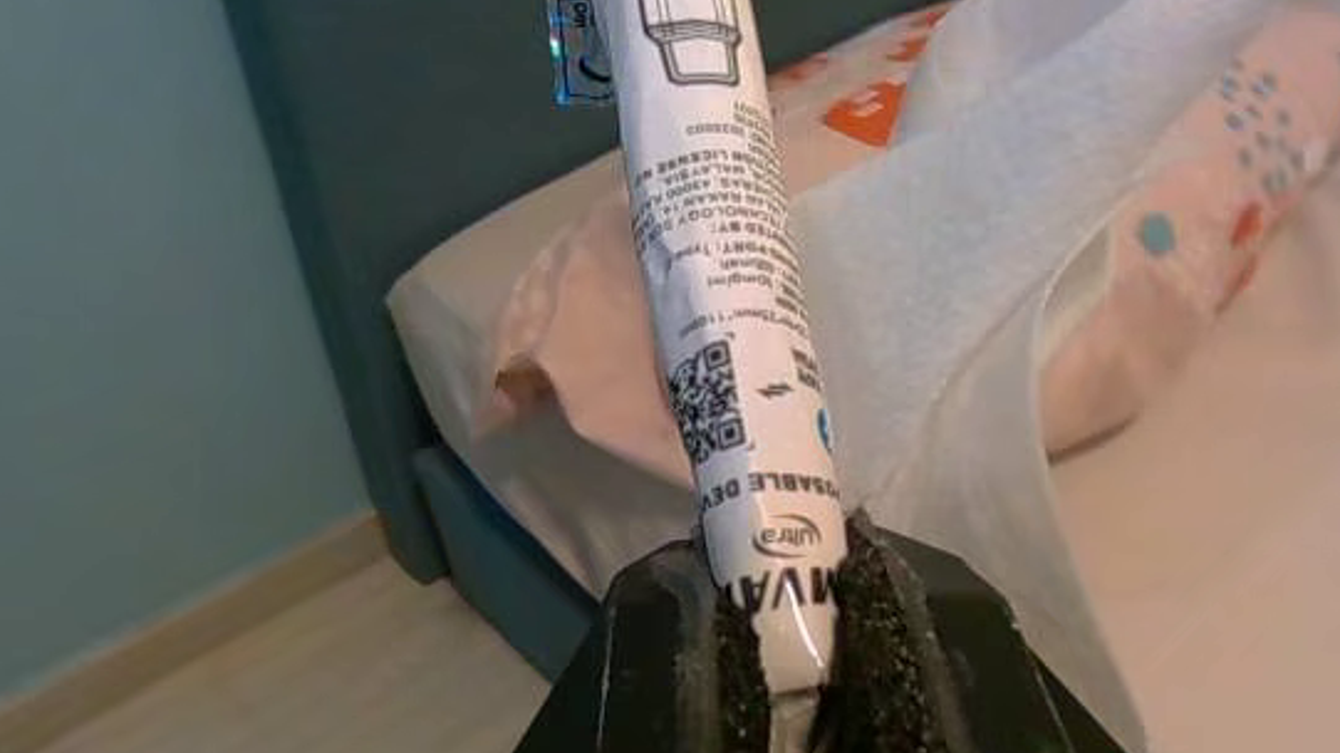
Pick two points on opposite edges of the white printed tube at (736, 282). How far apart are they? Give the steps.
True span ≈ 1.6 cm
Opposite edges: (647, 299), (798, 271)
Span in the image = sqrt((798 - 647)^2 + (299 - 271)^2) = 154 px
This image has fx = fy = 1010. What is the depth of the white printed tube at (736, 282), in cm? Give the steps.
Distance = focal length * true span / span in the image = 1010 * 1.6 / 154 = 10.5 cm
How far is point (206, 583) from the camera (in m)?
1.01
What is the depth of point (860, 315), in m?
0.12
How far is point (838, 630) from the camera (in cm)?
8.5
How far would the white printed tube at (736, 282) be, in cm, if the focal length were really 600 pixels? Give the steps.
Distance = focal length * true span / span in the image = 600 * 1.6 / 154 = 6.2 cm
